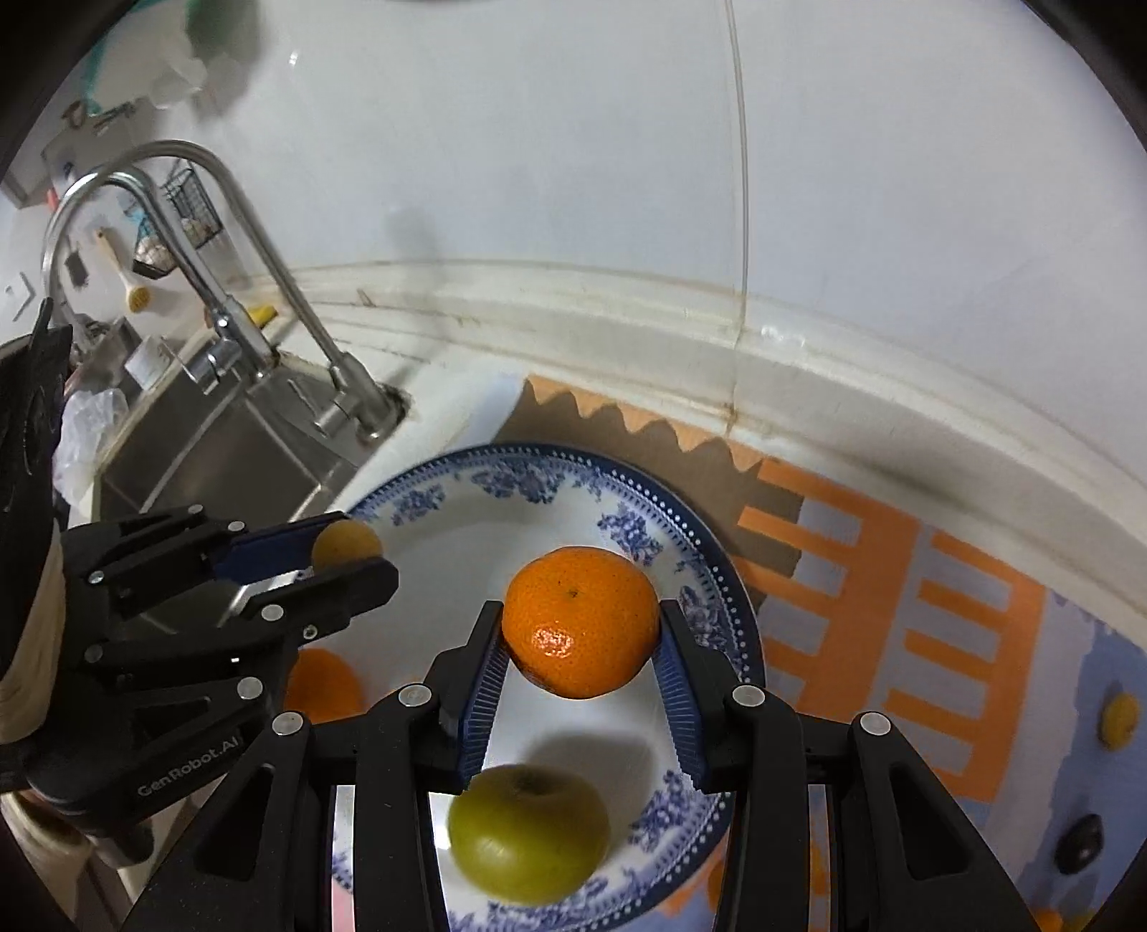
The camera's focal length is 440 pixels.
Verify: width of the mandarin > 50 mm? No.
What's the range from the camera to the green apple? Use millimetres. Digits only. 89
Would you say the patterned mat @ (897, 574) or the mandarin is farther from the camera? patterned mat
